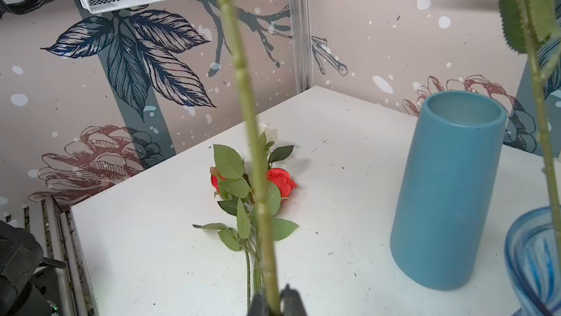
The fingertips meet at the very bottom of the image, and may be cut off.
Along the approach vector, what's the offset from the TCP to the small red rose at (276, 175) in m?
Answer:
0.36 m.
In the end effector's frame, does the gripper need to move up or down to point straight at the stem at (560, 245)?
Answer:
Down.
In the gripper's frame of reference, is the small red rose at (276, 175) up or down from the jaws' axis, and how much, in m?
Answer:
0.19 m down.
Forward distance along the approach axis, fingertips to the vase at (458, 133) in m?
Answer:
0.17 m.
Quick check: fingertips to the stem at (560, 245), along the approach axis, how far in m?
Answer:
0.06 m.
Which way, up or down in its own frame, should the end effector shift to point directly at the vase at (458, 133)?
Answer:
Down.
